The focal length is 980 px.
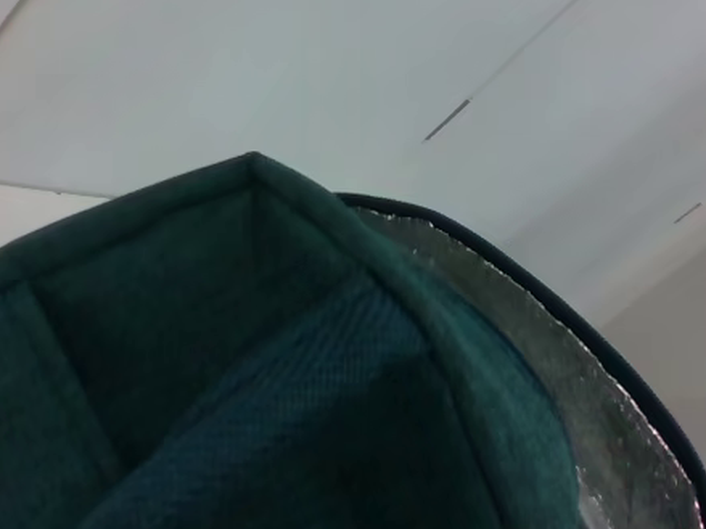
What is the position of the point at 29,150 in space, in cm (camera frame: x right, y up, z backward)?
(-16.1, 5.7, -47.8)

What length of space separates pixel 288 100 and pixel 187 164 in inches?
2.77

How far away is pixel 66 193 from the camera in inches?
20.93

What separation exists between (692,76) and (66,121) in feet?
1.98

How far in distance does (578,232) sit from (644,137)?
0.18 meters

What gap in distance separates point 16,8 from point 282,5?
137 millimetres

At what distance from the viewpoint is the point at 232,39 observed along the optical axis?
48.4 centimetres

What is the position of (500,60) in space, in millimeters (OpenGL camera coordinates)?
(97, 135, -651)

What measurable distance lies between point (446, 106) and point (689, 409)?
1.13m

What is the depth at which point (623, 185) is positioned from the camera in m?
1.05

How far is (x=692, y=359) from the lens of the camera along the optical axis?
163.6 cm

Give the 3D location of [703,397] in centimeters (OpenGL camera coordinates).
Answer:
(55.6, -21.2, -162.9)

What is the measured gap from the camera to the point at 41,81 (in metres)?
0.44

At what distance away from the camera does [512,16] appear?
0.61 metres

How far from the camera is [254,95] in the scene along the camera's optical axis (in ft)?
1.76

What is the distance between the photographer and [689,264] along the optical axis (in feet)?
5.36

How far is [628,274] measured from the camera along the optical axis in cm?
145.8

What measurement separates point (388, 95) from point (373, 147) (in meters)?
0.06
